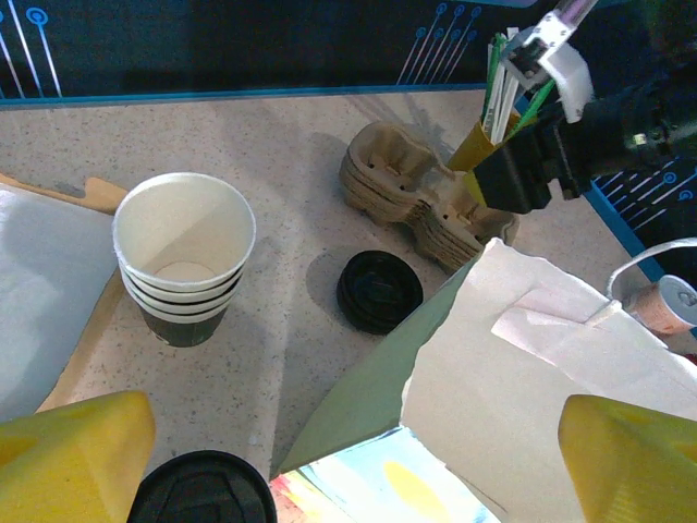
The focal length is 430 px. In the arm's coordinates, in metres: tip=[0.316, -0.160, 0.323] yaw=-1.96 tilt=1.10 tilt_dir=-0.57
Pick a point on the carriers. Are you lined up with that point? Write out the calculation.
Carriers: pixel (408, 191)
Going straight down, the gripper lands at: (244, 494)
Error right in the image ≈ 0.148 m
Error up in the image ≈ 0.324 m
Image right, in the arm's axes = (cos(yaw), sin(yaw)) = (cos(-1.96), sin(-1.96)) = (-0.379, -0.925)
Image up, in the arm's axes = (-sin(yaw), cos(yaw)) = (0.925, -0.379)
Move = error right × image right + error up × image up = 0.148 × (-0.379, -0.925) + 0.324 × (0.925, -0.379) = (0.244, -0.260) m
Goal = tip + move = (0.316, -0.160) + (0.244, -0.260) = (0.560, -0.420) m
Distance to move = √(0.244² + (-0.260)²) = 0.357 m
Lined up (within 0.02 m)? 0.357 ≥ 0.02, so no
